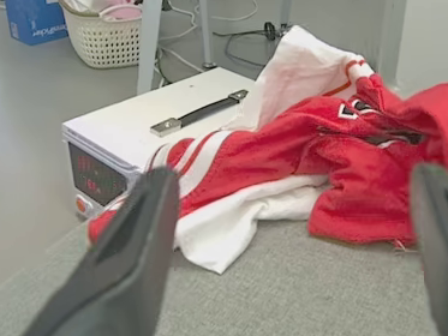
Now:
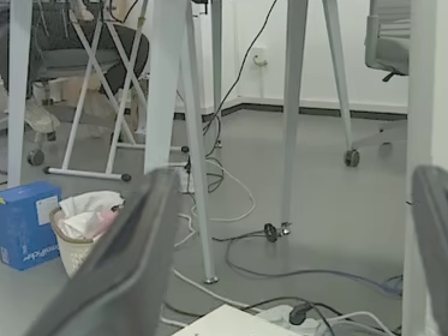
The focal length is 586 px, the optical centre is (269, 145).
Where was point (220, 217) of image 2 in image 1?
[222, 17]
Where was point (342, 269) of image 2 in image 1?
hidden
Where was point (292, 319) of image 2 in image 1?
hidden
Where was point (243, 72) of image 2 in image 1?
out of view
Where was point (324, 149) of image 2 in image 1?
out of view
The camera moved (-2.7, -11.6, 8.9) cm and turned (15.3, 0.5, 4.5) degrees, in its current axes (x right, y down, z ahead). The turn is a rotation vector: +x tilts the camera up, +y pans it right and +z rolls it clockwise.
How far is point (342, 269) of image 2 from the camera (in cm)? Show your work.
Same point in image 1: hidden, so can't triangulate
Estimated depth ~ 148.6 cm
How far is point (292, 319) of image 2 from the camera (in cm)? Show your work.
Same point in image 1: hidden, so can't triangulate
Estimated depth ~ 117.0 cm
